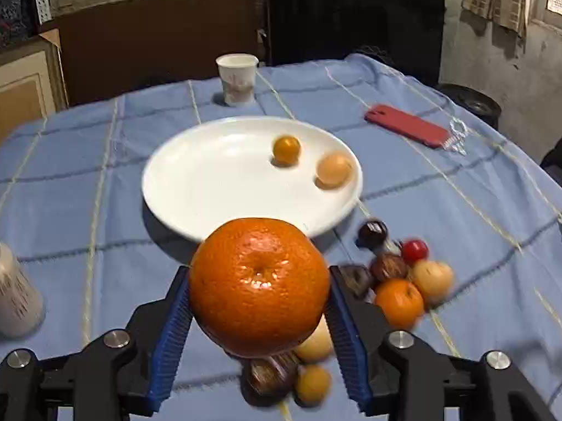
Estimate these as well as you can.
To pick up the small round orange fruit @ (x=257, y=277), how wide is it across? (Unit: millimeters) No need to be exact.
Approximately 43 millimeters.
Range to the white paper cup? (Unit: millimeters) No need to be exact.
Around 552 millimeters.
Depth check: which is nearer the camera, the small tan round fruit @ (x=312, y=386) or the small round orange fruit @ (x=257, y=277)?
I'd say the small round orange fruit.
